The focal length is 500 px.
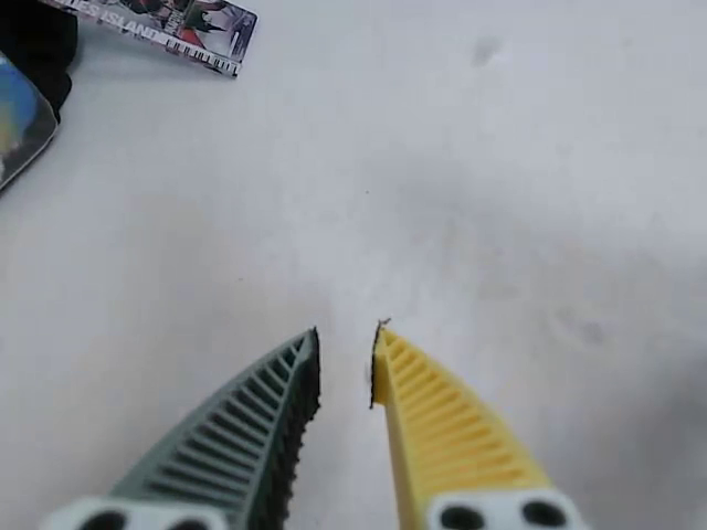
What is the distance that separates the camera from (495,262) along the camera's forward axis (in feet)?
0.672

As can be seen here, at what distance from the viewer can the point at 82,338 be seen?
0.203m

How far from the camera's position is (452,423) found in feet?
0.327

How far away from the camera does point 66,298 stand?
0.696 ft

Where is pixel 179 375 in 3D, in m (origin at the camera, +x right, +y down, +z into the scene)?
(-0.068, 0.043, 0.193)

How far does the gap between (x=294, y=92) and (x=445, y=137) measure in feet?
0.274

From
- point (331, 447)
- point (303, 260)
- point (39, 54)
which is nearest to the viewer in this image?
point (331, 447)

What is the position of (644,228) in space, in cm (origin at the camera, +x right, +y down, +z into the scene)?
(11.9, -1.5, 20.6)

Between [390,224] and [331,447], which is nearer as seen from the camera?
[331,447]

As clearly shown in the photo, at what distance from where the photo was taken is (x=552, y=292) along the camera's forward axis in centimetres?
19.6

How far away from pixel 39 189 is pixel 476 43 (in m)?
0.233

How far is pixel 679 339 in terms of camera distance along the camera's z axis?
0.183 metres

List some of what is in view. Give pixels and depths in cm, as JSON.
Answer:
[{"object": "table", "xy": [497, 167], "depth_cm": 22.7}]

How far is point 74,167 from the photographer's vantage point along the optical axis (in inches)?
9.71

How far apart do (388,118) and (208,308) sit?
126 mm

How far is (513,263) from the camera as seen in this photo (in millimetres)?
204

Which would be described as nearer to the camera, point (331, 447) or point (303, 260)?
point (331, 447)

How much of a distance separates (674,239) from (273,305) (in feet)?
0.540
